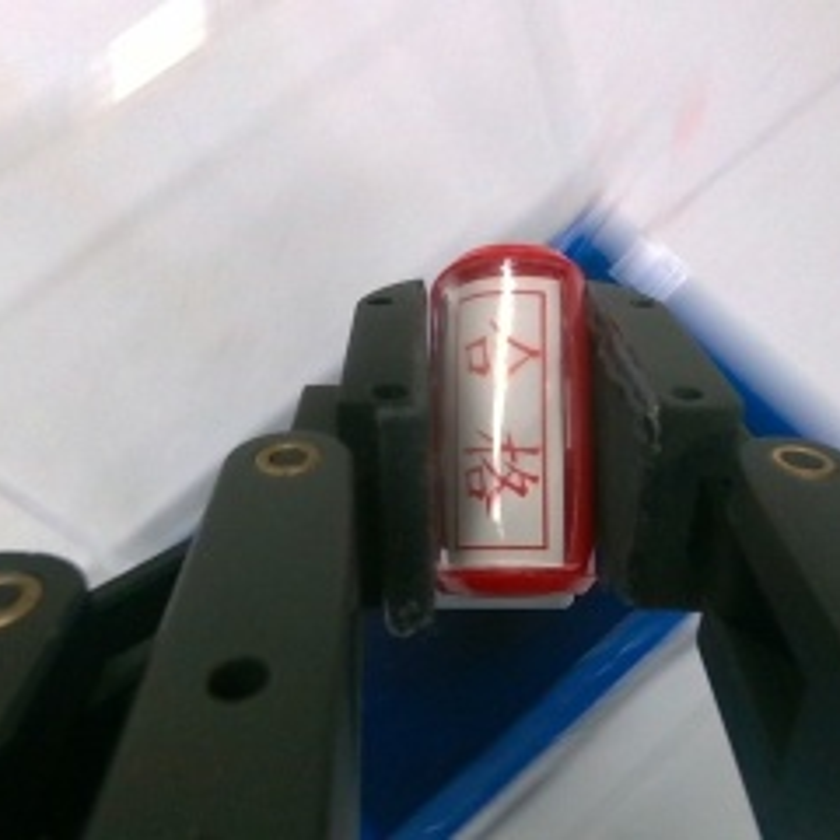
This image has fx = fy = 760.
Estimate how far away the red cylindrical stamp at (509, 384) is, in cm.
10.4
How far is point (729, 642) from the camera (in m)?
0.08
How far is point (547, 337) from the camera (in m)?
0.10
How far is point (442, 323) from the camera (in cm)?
10.8
